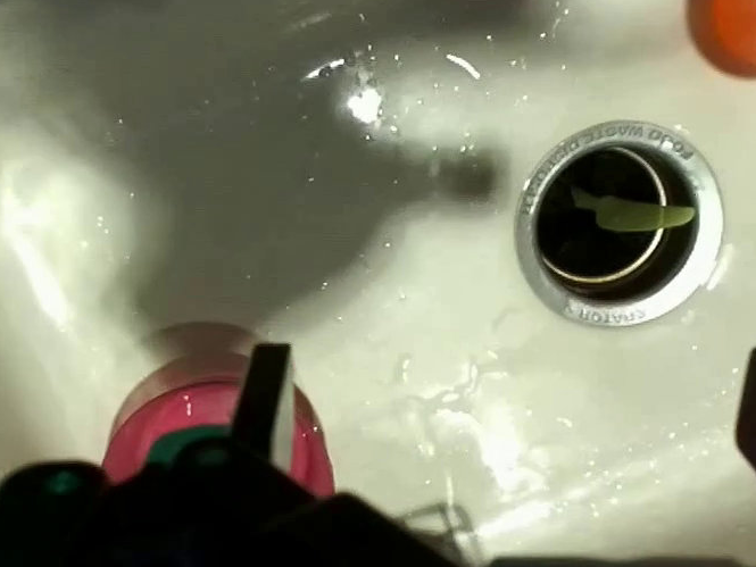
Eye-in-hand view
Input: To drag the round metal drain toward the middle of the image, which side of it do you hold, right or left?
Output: Left
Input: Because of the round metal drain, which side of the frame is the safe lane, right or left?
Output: Left
